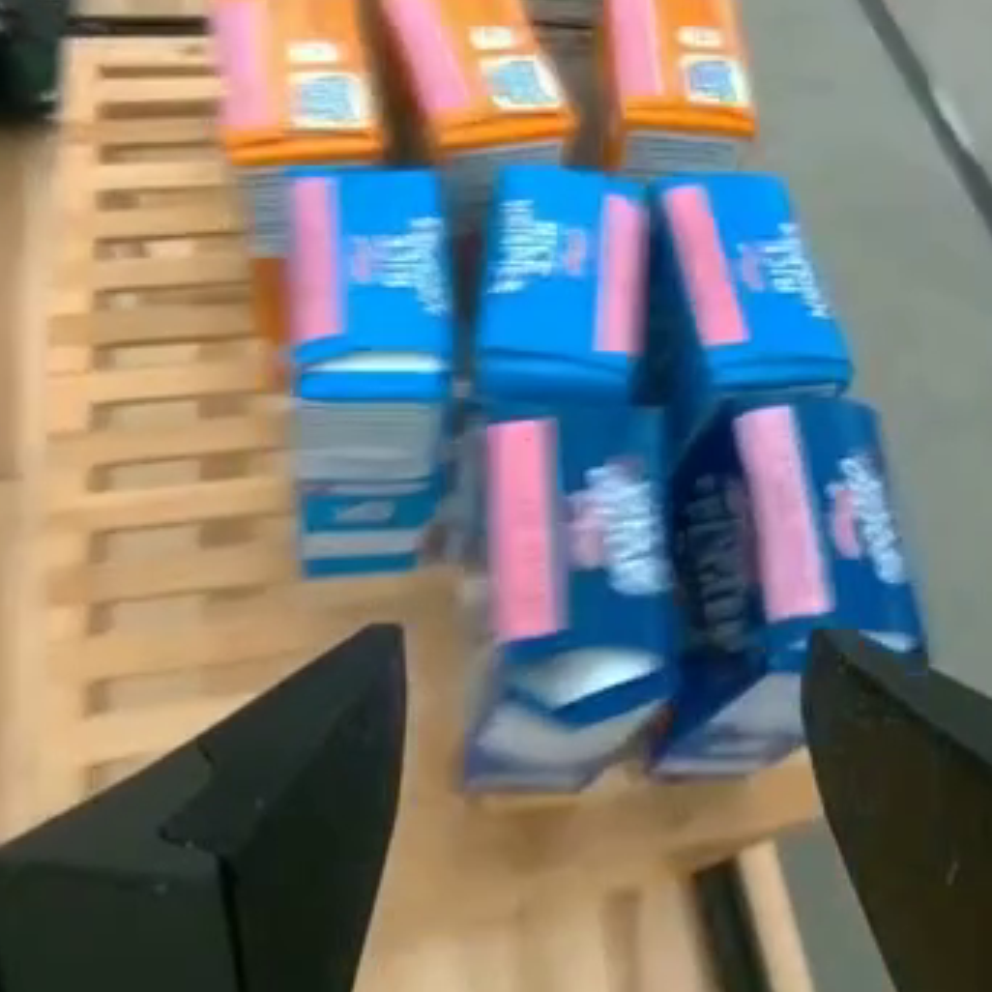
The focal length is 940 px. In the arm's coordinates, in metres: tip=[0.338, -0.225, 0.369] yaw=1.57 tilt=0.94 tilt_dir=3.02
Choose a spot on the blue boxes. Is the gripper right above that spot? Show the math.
Blue boxes: at (596, 532)
Going straight down, the gripper lands at: (402, 979)
Offset right in the picture ≈ 0.019 m
Offset up in the picture ≈ 0.063 m
Picture right, in the arm's axes = (cos(yaw), sin(yaw)) = (cos(1.57), sin(1.57)) = (0.001, 1.000)
Picture up, in the arm's axes = (-sin(yaw), cos(yaw)) = (-1.000, 0.001)
Move = offset right × picture right + offset up × picture up = 0.019 × (0.001, 1.000) + 0.063 × (-1.000, 0.001) = (-0.063, 0.019) m
Goal = tip + move = (0.338, -0.225) + (-0.063, 0.019) = (0.275, -0.206) m
Length of the move = √((-0.063)² + 0.019²) = 0.066 m
Lined up (within 0.02 m)? 0.066 ≥ 0.02, so no
